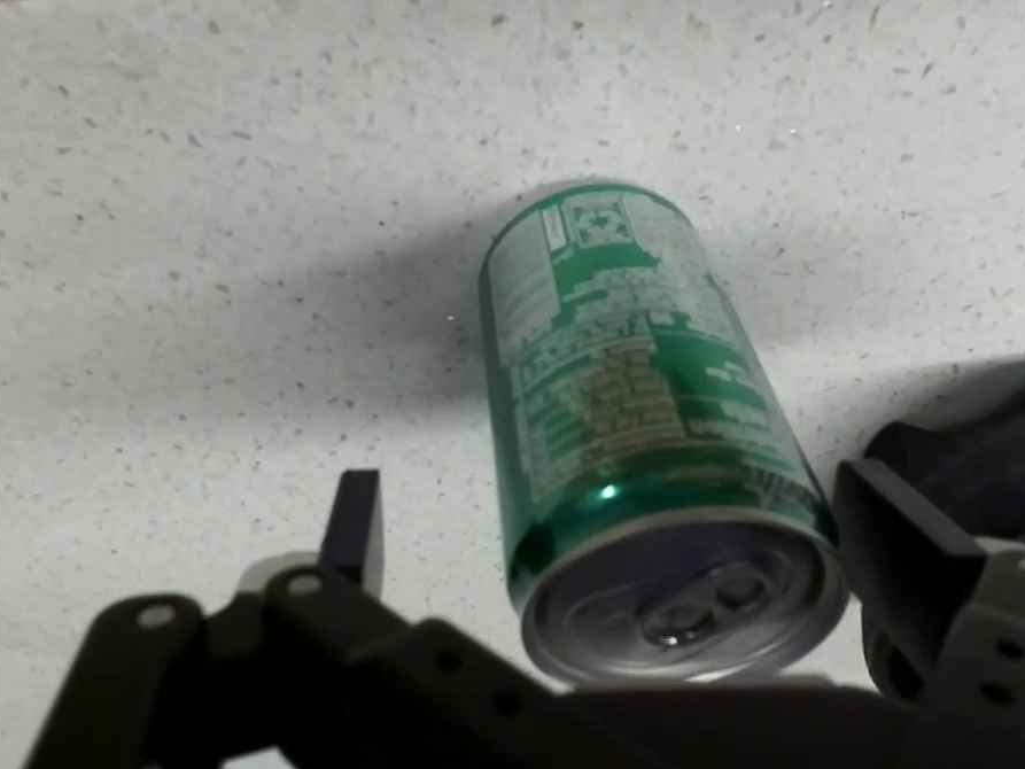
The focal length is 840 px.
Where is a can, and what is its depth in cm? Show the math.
Position in the image: (638, 356)
Edge pixels: (494, 445), (785, 416)
Size in pixels = √((785 - 494)² + (445 - 416)²) = 292 px
True size ≈ 5.2 cm
Depth = focal length · true size / size in pixels = 840 · 5.2 / 292 = 15.0 cm
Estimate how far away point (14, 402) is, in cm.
24.1
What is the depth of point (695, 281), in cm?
17.0
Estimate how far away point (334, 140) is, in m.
0.19
